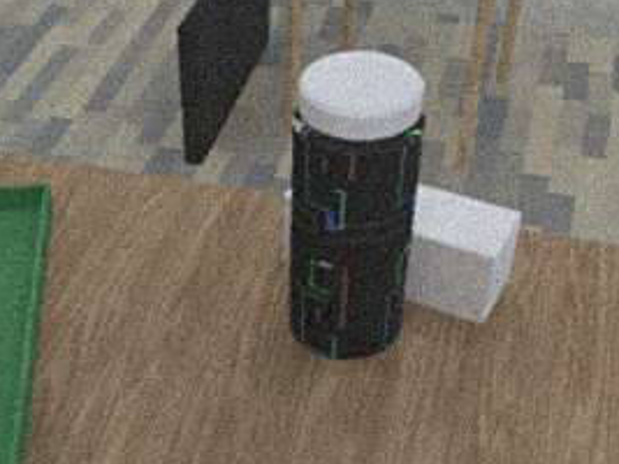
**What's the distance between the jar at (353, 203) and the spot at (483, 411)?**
Straight line: 0.130m.

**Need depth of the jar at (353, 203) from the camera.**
Its depth is about 0.508m.

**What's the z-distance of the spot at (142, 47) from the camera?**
Estimated at 2.779m.

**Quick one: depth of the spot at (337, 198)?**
Depth: 0.508m.

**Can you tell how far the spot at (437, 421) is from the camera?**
It's about 0.545m away.

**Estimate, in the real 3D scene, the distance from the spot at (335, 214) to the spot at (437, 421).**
I get 0.119m.

